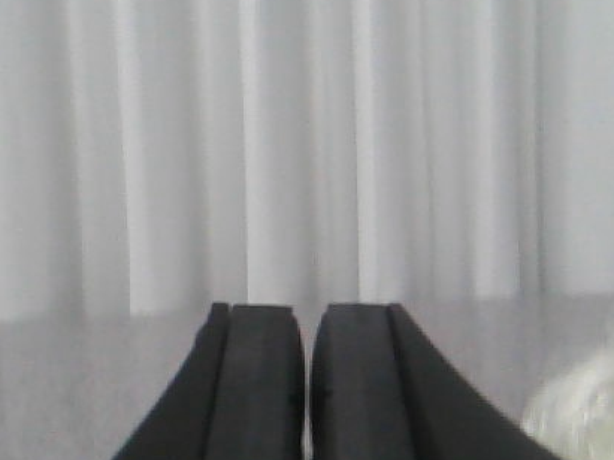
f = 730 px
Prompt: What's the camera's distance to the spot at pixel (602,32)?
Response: 77.1 cm.

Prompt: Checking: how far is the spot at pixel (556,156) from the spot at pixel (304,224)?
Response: 29.2 cm.

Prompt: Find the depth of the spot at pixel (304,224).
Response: 83.0 cm.

